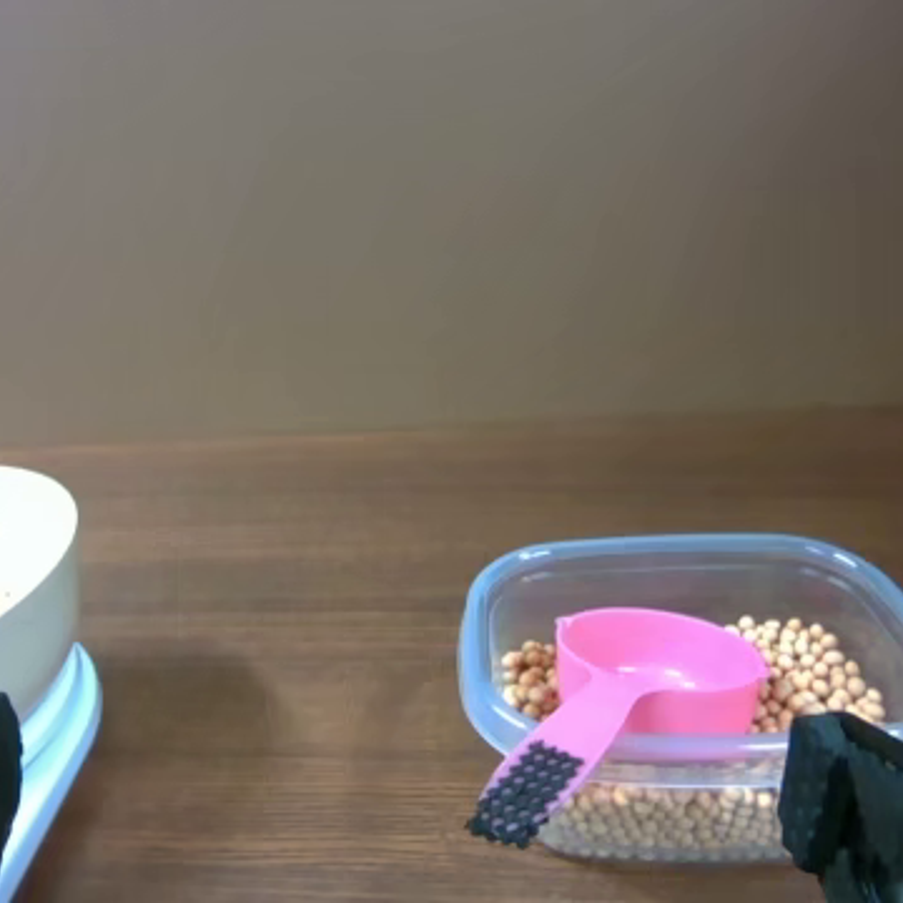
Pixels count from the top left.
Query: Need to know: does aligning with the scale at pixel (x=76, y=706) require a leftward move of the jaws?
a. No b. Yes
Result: b.
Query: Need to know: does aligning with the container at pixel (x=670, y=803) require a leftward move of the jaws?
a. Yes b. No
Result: b.
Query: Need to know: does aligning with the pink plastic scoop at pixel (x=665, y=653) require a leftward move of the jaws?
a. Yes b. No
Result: b.
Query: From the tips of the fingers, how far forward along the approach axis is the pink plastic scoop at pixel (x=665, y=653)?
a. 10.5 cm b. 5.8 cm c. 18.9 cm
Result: c.
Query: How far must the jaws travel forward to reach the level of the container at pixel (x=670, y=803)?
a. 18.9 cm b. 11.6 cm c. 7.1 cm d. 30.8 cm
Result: b.
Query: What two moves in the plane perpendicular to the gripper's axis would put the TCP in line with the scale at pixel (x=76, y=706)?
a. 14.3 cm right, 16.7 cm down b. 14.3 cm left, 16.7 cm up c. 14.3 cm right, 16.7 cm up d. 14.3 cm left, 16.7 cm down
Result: d.
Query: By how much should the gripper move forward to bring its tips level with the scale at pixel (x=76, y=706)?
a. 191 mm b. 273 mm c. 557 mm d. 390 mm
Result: a.
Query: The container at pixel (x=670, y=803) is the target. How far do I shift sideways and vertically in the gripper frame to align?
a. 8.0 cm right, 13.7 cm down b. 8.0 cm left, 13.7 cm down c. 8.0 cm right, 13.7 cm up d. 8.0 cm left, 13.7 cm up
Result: a.
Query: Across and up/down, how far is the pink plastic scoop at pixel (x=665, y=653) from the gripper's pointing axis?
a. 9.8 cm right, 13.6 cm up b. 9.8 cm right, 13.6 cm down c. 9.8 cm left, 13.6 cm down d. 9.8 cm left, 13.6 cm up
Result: b.
